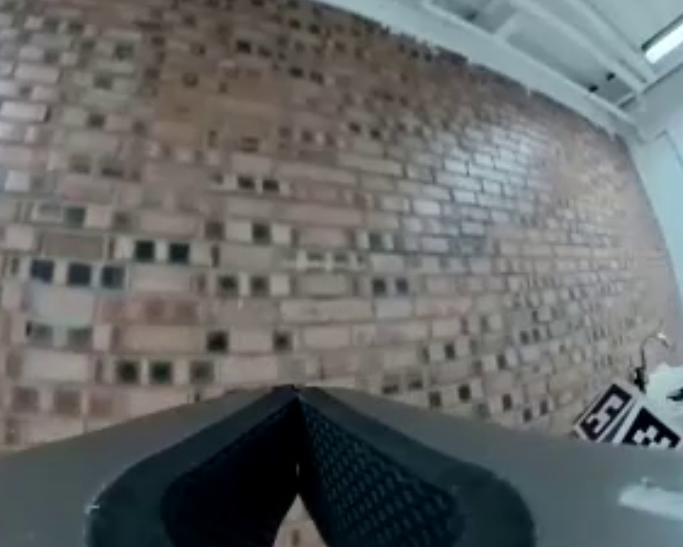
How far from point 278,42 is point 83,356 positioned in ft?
3.219

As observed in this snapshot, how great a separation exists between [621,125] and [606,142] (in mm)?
395

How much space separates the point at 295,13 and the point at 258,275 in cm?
91.5

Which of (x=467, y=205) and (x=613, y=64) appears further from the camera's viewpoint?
(x=613, y=64)

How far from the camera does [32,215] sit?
54.8cm

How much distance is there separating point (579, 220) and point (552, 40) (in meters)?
1.156

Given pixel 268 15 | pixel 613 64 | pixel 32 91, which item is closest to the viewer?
pixel 32 91

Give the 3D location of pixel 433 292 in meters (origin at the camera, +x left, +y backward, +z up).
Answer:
(-0.246, -0.999, -0.055)

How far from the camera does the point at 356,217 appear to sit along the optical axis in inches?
36.57

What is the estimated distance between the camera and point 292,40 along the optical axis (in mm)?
984

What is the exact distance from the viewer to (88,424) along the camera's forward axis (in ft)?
1.795

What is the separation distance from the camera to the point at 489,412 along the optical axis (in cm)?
100.3

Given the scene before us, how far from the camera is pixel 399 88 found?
1.172 m

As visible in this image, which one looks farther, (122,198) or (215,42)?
(215,42)

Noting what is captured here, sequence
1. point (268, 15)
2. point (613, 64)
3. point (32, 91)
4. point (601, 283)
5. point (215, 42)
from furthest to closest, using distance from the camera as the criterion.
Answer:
point (613, 64) > point (601, 283) > point (268, 15) > point (215, 42) > point (32, 91)

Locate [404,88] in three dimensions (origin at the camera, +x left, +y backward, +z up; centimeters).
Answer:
(-24.0, -118.4, 63.6)

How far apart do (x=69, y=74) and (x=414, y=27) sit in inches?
52.97

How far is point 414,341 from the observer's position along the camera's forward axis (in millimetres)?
928

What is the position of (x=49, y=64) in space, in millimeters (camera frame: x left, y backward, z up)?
(677, -594, 464)

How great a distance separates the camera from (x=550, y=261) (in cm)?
134.5

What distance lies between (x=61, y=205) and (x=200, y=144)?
33.4 centimetres

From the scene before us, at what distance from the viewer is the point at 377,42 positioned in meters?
1.193

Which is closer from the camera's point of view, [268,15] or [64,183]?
[64,183]
